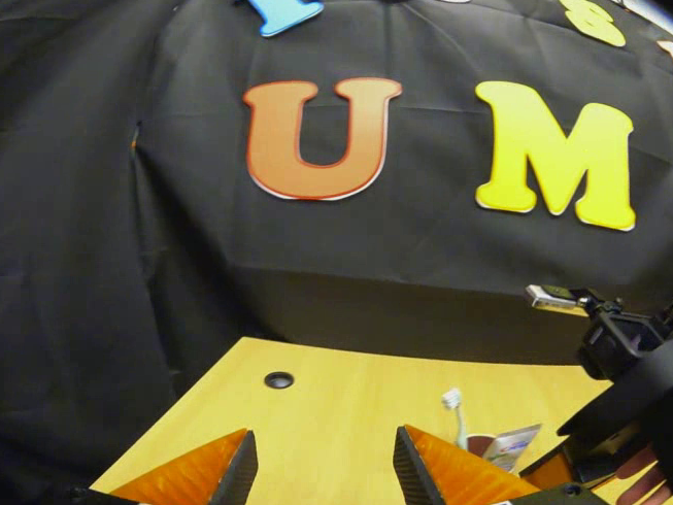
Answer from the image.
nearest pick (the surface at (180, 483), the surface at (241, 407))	the surface at (180, 483)
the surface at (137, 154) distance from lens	0.616 metres
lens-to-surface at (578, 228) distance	0.519 metres
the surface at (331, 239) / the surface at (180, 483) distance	0.565 metres
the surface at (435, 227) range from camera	0.593 metres
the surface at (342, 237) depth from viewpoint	0.626 metres
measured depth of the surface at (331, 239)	0.630 metres
